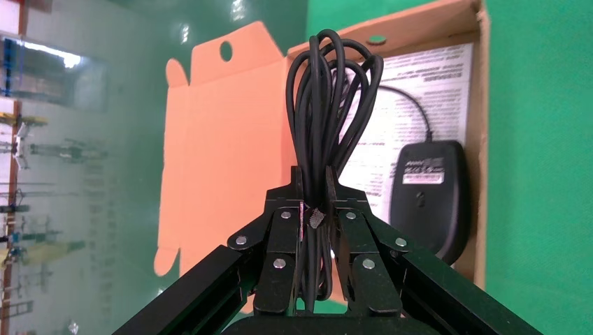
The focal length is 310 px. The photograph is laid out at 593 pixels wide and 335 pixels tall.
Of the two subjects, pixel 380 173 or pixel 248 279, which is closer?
pixel 248 279

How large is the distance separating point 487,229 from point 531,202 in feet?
0.116

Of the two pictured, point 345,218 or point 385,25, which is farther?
point 385,25

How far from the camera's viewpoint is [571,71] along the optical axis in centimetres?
20.1

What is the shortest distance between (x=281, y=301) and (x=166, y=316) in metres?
0.030

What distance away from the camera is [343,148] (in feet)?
0.533

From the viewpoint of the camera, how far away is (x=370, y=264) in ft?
0.308

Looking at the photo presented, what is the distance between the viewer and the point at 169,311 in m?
0.080

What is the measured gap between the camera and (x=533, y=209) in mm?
219

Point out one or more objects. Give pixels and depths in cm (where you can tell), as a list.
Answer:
- data cable [329,91]
- mouse [427,189]: 22.9 cm

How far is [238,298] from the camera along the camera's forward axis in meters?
0.102

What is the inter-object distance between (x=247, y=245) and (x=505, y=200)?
21.1cm

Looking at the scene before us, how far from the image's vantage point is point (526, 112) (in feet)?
0.710

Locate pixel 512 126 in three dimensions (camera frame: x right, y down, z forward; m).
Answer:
(0.158, -0.033, 0.222)

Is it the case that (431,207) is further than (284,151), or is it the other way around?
(284,151)

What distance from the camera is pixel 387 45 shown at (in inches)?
10.53

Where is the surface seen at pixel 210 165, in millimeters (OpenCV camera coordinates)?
(-114, -7, 398)
